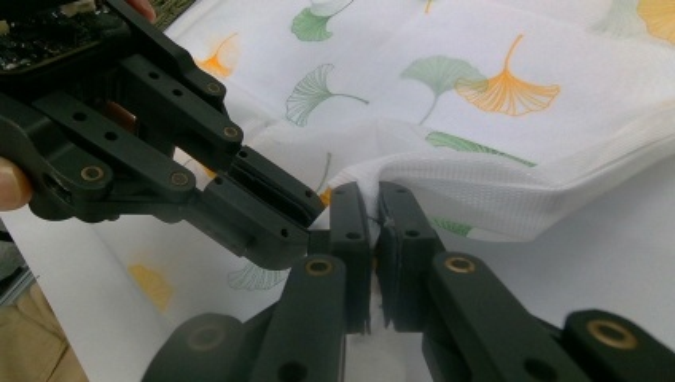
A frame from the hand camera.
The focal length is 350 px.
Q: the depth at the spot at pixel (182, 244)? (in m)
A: 0.218 metres, roughly.
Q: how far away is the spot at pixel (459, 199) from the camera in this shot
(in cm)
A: 12.5 centimetres.
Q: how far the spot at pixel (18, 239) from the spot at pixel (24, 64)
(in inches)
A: Close to 9.9 inches.
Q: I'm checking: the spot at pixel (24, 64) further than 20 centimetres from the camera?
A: No
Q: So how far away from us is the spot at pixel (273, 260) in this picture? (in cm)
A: 12.6 centimetres or so.
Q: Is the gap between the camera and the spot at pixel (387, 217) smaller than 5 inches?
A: Yes
